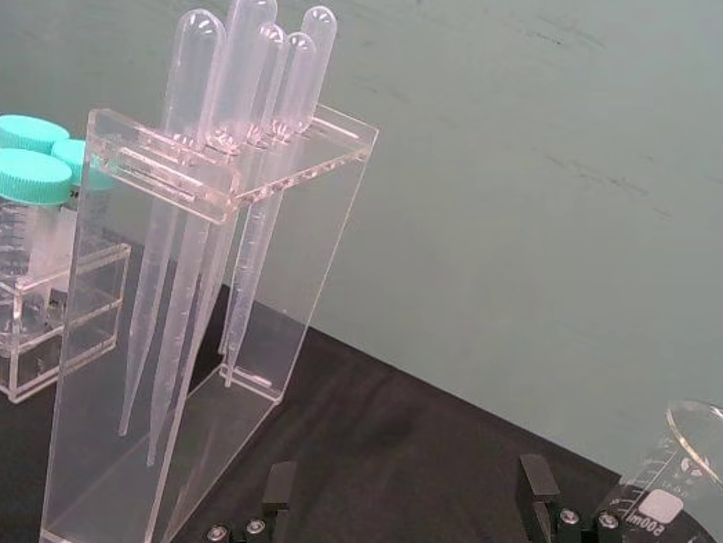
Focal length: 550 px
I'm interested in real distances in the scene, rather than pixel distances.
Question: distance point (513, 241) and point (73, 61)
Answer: 71.7 cm

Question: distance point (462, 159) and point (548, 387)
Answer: 36.7 cm

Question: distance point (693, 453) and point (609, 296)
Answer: 51.6 cm

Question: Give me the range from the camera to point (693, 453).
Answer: 24.4 cm

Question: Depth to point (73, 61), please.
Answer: 85.7 cm

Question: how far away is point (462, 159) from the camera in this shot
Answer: 72.7 cm

